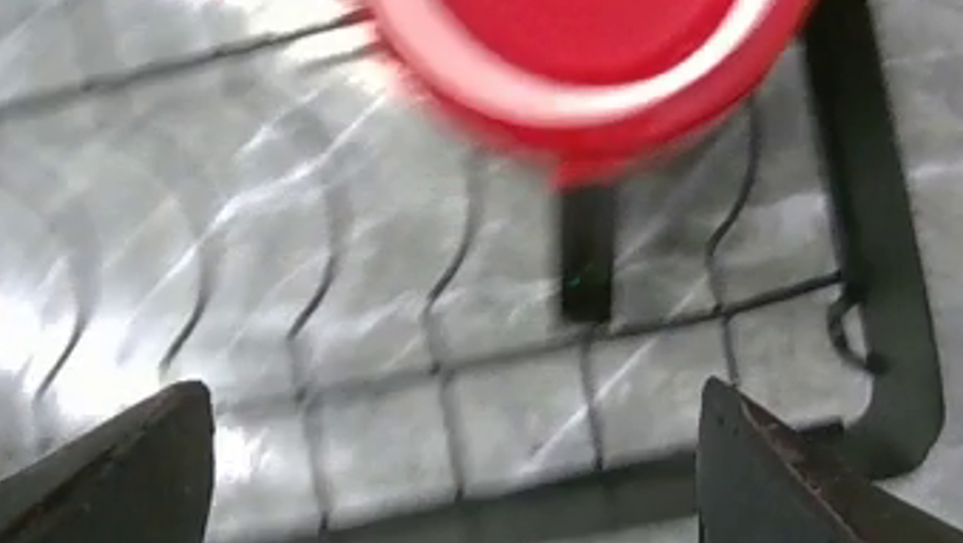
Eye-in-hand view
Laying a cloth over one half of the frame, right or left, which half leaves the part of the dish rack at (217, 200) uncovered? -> right
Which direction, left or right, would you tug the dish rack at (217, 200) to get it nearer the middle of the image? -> right
